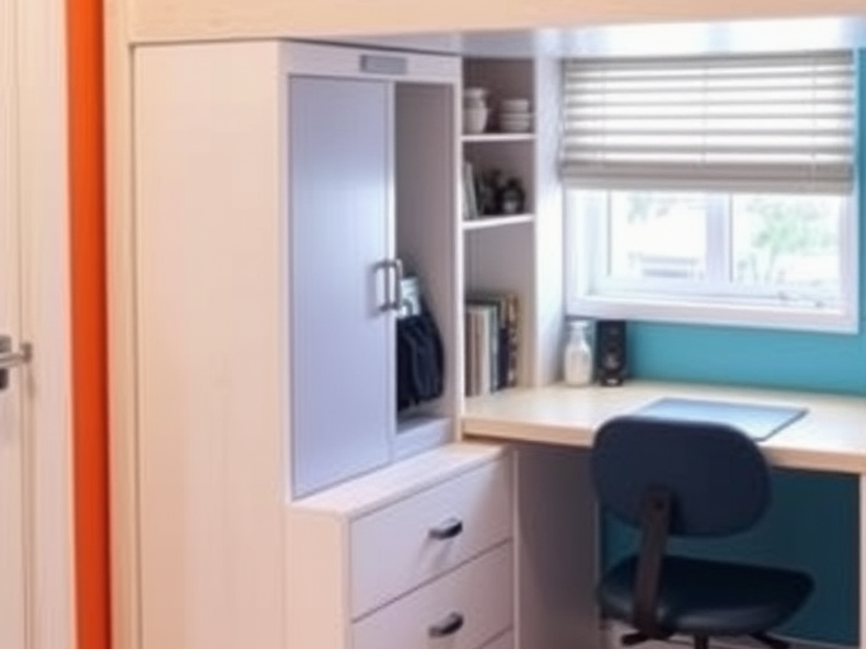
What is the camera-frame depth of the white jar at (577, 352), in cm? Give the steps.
Edge pixels: (578, 317), (578, 388)
Actual size across the view ≈ 17.7 cm
Apparent size = 388 - 317 = 71 px
Focal length ≈ 1510 px
Depth = focal length × actual size / apparent size = 1510 × 17.7 / 71 = 376.4 cm
